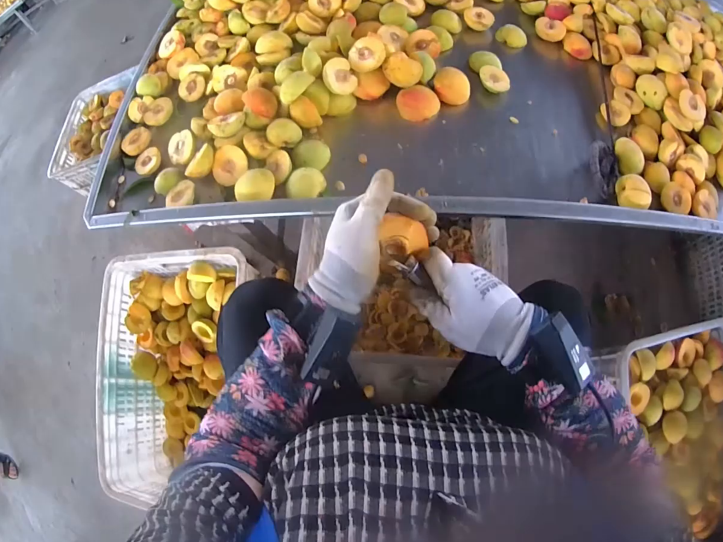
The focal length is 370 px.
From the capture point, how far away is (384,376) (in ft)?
2.739

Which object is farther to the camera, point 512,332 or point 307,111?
point 307,111

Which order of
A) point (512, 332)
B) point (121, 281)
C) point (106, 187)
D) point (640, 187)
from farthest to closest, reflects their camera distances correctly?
point (121, 281)
point (106, 187)
point (640, 187)
point (512, 332)

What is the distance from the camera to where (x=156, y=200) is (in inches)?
22.32

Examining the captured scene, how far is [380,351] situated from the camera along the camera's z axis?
2.435ft

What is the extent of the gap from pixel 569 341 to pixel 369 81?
0.467 metres

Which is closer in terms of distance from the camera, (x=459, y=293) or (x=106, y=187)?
(x=459, y=293)

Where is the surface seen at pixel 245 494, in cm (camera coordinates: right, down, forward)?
(-8.8, 17.2, 23.9)

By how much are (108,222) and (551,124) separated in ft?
2.460

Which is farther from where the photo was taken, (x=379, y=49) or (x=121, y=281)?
(x=121, y=281)

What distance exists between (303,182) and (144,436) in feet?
2.339

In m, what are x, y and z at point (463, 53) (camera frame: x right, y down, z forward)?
(0.210, -0.438, 0.637)

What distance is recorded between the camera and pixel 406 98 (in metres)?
0.528

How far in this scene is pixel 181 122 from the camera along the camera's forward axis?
25.38 inches

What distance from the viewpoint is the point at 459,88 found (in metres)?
0.523

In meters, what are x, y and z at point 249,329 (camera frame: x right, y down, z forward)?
(-0.142, 0.075, 0.454)

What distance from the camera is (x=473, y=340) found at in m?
0.323

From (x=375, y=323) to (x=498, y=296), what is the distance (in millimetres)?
433

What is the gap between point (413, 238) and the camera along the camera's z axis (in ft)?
1.184

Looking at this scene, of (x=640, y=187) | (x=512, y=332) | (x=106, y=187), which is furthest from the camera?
(x=106, y=187)

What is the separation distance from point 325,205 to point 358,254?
0.522 feet

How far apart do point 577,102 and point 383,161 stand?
14.86 inches

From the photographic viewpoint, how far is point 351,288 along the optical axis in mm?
342
